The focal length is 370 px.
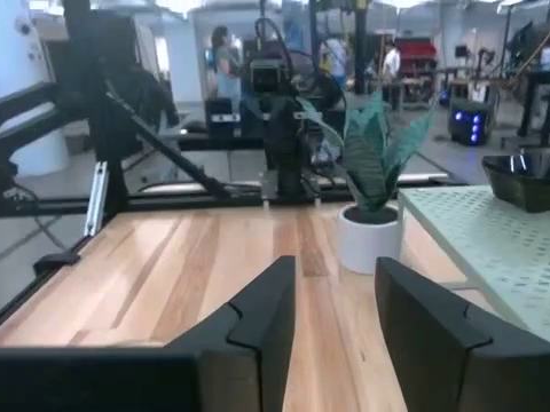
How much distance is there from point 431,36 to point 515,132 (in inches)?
57.74

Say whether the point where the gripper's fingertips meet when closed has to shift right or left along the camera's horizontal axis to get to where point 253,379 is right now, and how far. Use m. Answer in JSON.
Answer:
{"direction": "left", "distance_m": 0.021}

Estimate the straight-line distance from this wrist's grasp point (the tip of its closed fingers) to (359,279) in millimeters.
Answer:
413

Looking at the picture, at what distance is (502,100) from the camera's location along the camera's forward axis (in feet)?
13.184

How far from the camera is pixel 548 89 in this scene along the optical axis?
388.9 centimetres

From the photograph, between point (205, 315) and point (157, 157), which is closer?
point (205, 315)

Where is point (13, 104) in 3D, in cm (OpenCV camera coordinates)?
(-46.1, -17.9, 68.9)

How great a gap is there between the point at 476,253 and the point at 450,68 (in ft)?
14.361

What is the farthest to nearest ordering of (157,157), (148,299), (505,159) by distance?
(157,157) > (148,299) > (505,159)

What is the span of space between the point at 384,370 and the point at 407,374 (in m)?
0.306

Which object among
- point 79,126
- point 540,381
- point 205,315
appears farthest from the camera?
point 79,126

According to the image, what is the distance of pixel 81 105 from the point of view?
0.717 metres

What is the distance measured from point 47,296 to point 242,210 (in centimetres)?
37.2

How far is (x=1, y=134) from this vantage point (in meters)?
0.716

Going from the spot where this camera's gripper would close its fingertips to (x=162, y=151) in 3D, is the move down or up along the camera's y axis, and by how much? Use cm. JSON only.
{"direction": "up", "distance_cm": 12.6}

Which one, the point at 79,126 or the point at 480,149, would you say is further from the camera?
the point at 480,149

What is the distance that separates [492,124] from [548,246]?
4461 mm

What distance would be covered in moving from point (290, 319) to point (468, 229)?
0.948 ft

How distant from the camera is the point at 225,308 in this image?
2.86 inches

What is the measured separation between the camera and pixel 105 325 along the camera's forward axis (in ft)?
1.457

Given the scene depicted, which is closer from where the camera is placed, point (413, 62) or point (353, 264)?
point (353, 264)

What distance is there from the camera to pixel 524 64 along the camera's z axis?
152.42 inches

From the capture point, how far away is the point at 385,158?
468mm

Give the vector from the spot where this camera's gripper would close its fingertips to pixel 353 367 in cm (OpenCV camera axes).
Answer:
(5.9, 13.9, 24.8)

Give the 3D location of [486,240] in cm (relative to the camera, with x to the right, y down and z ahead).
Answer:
(17.8, 2.9, 30.0)

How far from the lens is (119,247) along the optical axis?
63.7cm

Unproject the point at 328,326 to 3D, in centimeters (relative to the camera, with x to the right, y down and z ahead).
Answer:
(6.1, 13.7, 41.7)
